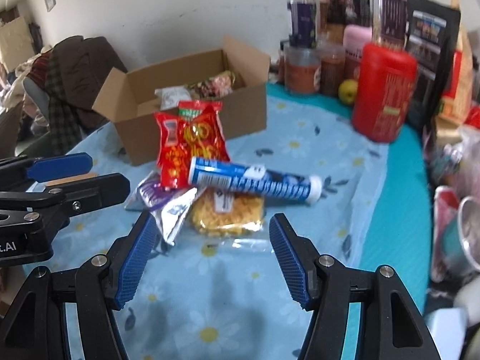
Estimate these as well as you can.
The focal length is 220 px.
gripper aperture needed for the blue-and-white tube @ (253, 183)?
Best guess: 1.1 inches.
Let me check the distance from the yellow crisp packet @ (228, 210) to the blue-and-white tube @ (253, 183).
I get 1.5 inches.
